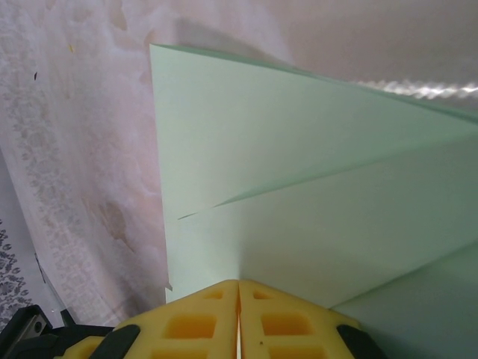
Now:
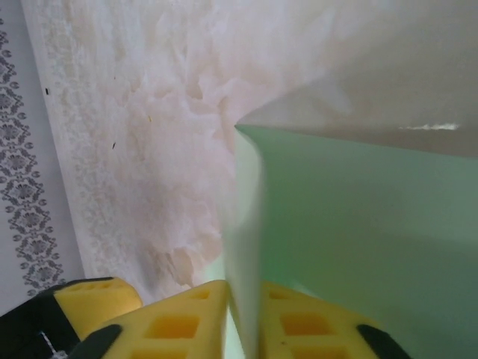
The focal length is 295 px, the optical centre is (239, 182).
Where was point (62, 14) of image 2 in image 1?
out of view
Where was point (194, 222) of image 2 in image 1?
[124, 176]
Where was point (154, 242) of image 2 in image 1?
[87, 192]
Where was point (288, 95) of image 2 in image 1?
[222, 38]
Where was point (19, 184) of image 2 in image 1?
out of view
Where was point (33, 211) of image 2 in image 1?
out of view
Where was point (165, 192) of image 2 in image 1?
[93, 139]
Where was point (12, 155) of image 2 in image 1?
out of view
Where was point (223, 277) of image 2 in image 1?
[155, 237]
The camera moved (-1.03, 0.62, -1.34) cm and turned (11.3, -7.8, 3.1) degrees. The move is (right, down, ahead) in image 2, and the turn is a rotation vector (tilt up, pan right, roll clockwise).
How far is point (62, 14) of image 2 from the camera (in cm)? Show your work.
In image 1: out of view, so can't triangulate
Estimated depth ≈ 29.1 cm
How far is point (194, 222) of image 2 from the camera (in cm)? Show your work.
In image 1: (124, 176)
Lens distortion: small
Without the rotation = (124, 176) rotated by (-11.3, 7.8, -3.1) degrees = (168, 239)
Disparity in x = 168 - 194 = -26 px
Pixels from centre = 168 - 239 = -71 px
Depth = (focal length * move right - pixels from centre * move ahead) / disparity = (295 * (-1.03) - (-71) * (-1.34)) / (-26) = (-303.85 - 95.14) / (-26) = -398.99 / (-26) = 15.3 cm
